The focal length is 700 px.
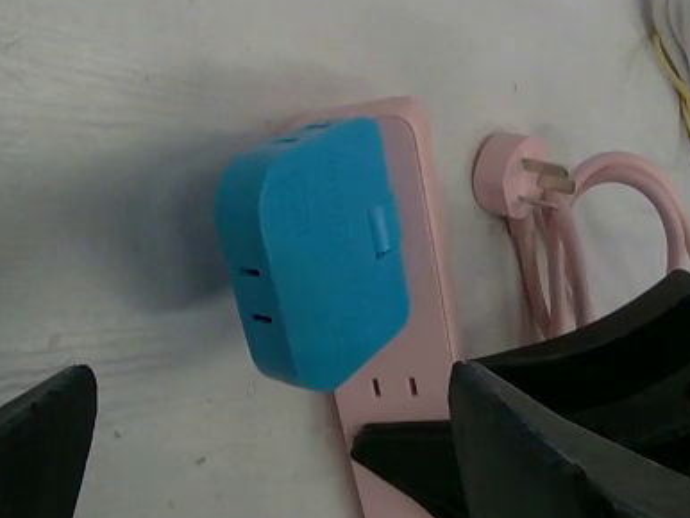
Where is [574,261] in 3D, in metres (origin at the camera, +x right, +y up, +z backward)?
(0.107, -0.001, -0.330)

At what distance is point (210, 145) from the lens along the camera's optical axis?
0.21 meters

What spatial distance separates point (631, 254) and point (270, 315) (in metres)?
0.33

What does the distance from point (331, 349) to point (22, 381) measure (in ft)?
0.27

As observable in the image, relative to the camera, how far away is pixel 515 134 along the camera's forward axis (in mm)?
305

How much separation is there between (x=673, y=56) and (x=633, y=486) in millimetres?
401

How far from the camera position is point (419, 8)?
26.8 cm

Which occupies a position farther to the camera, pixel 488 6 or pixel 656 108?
pixel 656 108

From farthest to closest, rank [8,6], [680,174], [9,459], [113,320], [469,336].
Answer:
[680,174] → [469,336] → [113,320] → [8,6] → [9,459]

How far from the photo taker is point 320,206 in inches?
6.76

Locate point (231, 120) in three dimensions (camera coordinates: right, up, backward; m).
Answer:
(-0.035, 0.043, -0.213)

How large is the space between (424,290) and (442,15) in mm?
125

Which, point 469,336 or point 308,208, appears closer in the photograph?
point 308,208

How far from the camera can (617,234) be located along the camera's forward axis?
41.8cm

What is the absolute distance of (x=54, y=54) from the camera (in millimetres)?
172

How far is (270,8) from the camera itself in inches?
8.58

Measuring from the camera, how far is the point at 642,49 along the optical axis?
0.41 m

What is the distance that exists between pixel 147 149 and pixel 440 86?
135 millimetres

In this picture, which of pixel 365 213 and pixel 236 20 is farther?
pixel 236 20

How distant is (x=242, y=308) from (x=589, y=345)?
13.5 cm

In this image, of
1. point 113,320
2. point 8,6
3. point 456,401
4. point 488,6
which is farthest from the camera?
point 488,6

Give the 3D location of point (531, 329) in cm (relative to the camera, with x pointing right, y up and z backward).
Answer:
(9.5, -3.6, -36.1)

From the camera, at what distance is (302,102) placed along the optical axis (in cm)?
23.2
